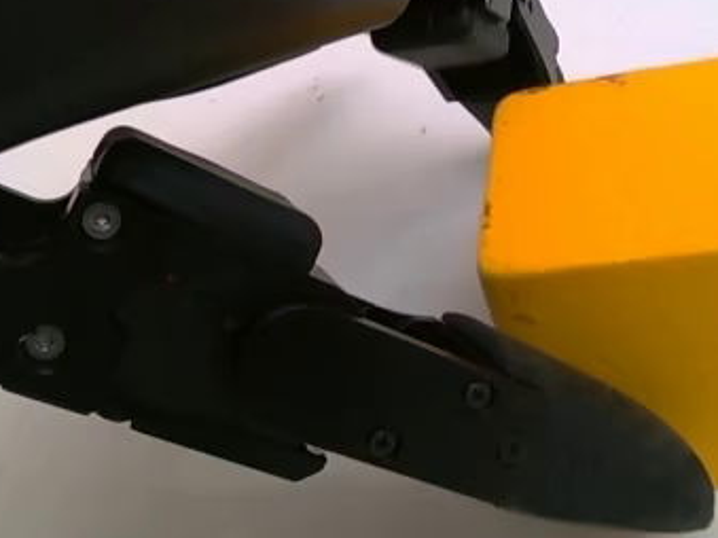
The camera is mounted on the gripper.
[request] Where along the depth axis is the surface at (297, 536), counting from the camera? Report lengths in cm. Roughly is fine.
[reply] 16cm
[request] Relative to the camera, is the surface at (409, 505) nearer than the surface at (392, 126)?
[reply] yes
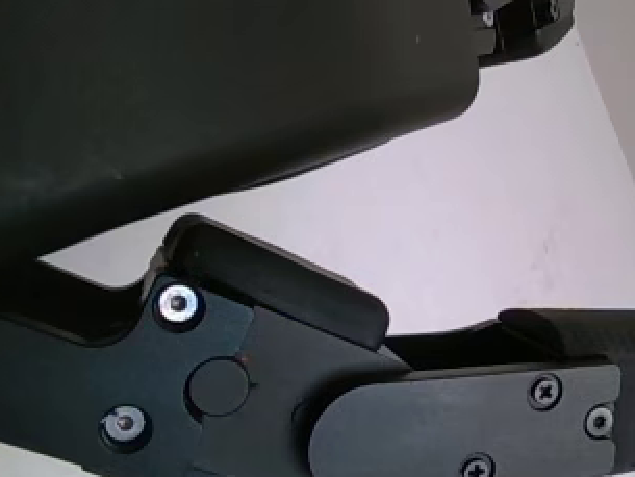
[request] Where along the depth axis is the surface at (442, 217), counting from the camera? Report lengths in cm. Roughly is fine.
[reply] 31cm
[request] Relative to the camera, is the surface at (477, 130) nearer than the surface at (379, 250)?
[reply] no
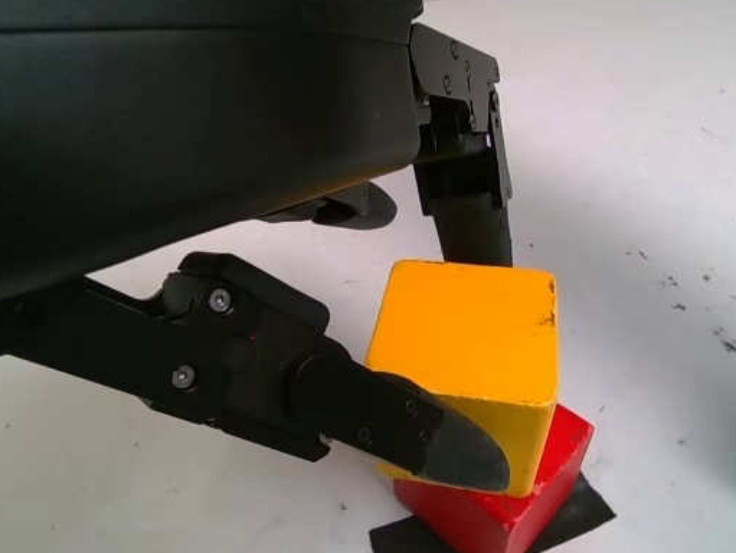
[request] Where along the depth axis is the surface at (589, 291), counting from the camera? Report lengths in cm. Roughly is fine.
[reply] 27cm
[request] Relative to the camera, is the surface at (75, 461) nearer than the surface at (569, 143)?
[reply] yes
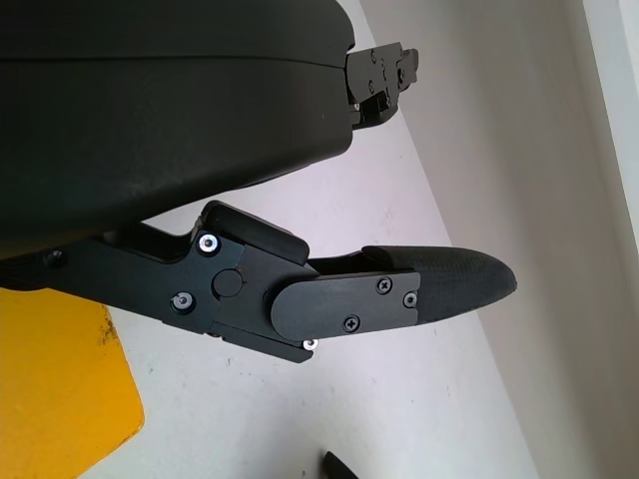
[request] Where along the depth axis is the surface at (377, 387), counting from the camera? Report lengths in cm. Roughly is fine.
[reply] 30cm
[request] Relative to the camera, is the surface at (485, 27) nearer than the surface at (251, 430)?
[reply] no
